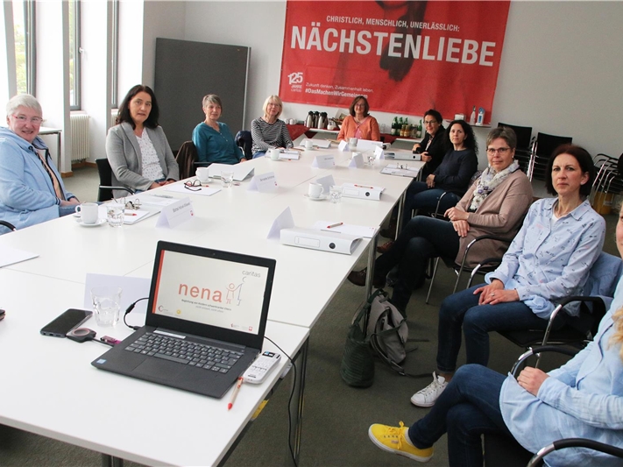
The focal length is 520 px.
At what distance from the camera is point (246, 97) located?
806cm

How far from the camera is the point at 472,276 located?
2.68m

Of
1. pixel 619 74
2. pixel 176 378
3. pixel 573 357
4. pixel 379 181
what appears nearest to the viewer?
pixel 176 378

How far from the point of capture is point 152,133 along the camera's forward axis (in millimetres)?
3947

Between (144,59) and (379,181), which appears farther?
(144,59)

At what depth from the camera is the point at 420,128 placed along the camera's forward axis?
7611mm

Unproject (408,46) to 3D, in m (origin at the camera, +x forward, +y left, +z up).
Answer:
(7.46, -1.40, 2.68)

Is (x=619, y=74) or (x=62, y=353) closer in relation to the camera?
(x=62, y=353)

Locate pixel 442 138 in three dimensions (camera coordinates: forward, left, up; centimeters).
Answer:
(534, -136, 98)

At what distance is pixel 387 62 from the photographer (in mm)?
7569

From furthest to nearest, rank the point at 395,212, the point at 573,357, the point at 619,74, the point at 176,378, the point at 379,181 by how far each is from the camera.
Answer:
the point at 619,74 > the point at 395,212 > the point at 379,181 > the point at 573,357 > the point at 176,378

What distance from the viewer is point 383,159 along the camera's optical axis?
531 centimetres

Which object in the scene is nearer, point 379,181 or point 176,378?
point 176,378

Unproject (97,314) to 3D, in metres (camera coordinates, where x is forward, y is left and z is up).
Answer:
(1.41, 0.57, -0.22)

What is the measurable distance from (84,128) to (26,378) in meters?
6.37

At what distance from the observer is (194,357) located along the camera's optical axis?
1.25 m

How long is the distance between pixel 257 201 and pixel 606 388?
2063 mm

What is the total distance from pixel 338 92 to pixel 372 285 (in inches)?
204

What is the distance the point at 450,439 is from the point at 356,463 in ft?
1.66

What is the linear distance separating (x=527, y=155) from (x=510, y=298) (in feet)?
17.8

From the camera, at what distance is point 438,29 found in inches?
287

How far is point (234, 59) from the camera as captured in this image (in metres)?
7.65

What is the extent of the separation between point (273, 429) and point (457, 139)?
3.27 metres
